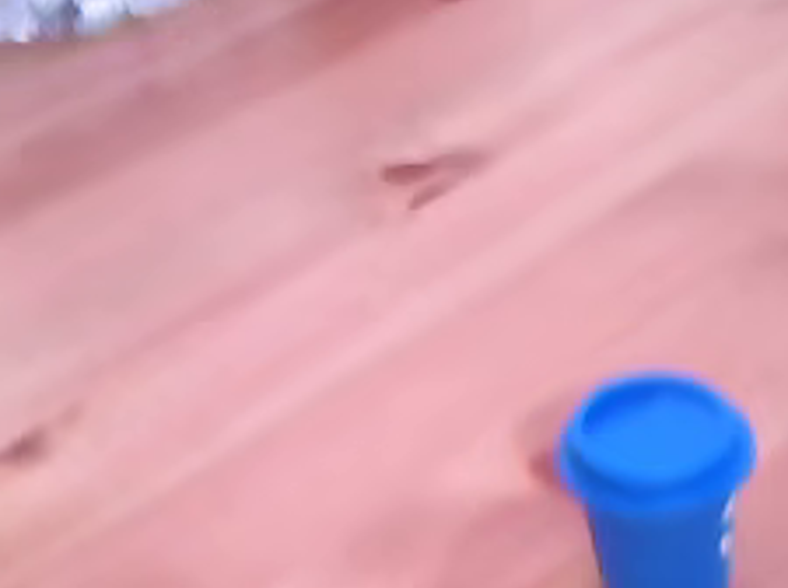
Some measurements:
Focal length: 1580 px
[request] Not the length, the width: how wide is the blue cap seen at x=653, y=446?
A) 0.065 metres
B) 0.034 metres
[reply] B) 0.034 metres
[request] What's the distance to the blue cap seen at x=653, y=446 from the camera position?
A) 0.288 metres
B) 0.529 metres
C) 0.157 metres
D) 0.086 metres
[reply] A) 0.288 metres
